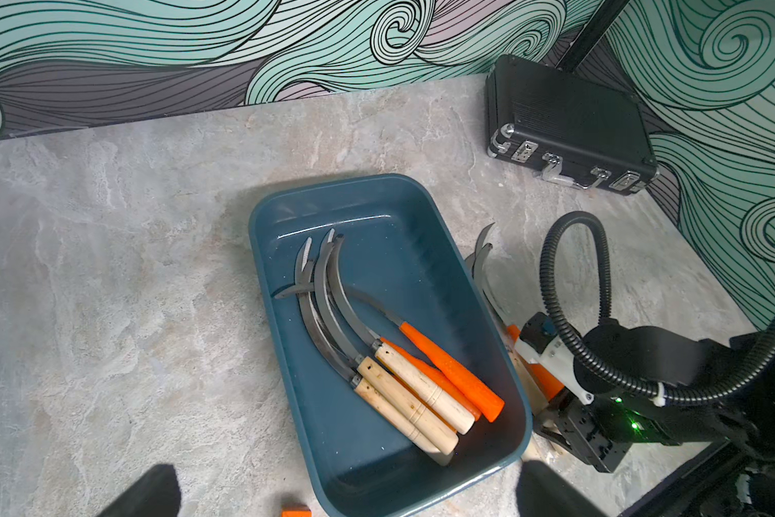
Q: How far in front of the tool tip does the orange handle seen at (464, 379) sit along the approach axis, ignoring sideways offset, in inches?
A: 10.0 inches
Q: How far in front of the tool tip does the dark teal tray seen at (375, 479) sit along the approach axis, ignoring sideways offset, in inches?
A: 7.1 inches
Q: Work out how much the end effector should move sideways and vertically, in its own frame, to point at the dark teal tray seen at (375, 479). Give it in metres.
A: 0.030 metres right and 0.270 metres down
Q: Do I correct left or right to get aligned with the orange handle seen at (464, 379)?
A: right
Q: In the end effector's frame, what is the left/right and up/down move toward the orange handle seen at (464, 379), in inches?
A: 5.5 inches right and 8.0 inches down
